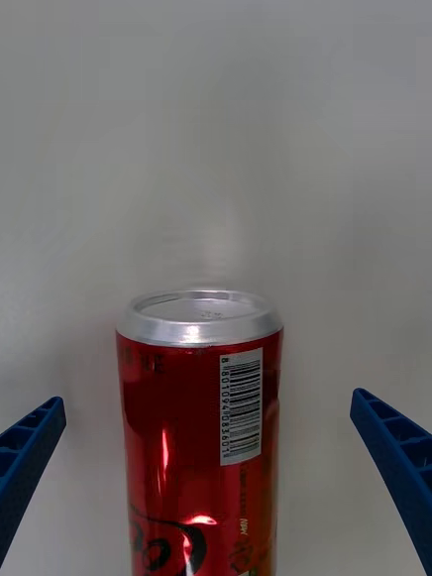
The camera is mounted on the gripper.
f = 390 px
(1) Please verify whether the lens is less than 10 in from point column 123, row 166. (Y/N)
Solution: Y.
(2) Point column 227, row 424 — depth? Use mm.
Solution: 103
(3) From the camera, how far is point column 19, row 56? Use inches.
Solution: 4.8
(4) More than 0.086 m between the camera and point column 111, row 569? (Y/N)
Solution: Y.
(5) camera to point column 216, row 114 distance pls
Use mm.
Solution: 139
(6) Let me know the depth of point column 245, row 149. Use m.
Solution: 0.144
